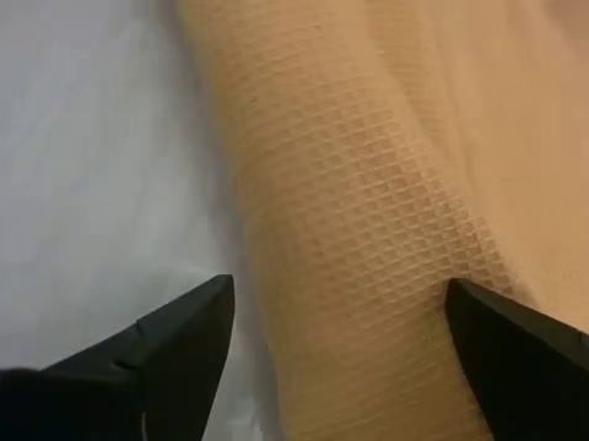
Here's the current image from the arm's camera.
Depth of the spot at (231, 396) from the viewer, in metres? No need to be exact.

It's roughly 0.13 m from the lens.

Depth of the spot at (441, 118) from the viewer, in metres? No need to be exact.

It's roughly 0.14 m from the lens.

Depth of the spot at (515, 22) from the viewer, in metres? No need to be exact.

It's roughly 0.19 m from the lens.

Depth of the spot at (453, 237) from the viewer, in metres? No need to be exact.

It's roughly 0.11 m from the lens.

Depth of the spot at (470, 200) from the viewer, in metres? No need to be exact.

It's roughly 0.11 m from the lens.

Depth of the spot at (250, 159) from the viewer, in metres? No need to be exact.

It's roughly 0.12 m from the lens.

